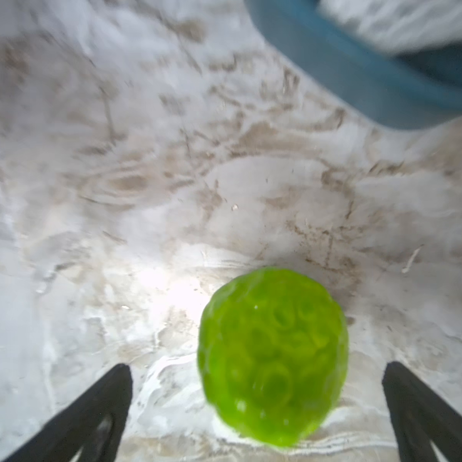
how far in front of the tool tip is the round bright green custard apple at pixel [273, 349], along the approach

About 7 mm.

